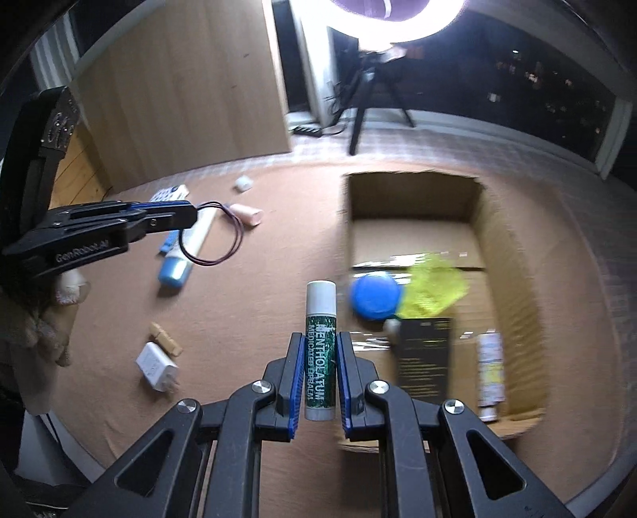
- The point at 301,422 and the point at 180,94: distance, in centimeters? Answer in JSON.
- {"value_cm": 52.3}
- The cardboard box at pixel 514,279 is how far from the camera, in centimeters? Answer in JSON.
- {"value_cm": 17.0}
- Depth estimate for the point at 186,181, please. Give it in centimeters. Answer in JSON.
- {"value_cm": 40.7}
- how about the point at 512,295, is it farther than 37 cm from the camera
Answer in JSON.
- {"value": false}
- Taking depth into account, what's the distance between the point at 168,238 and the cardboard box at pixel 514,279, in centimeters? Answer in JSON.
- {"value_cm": 42.6}
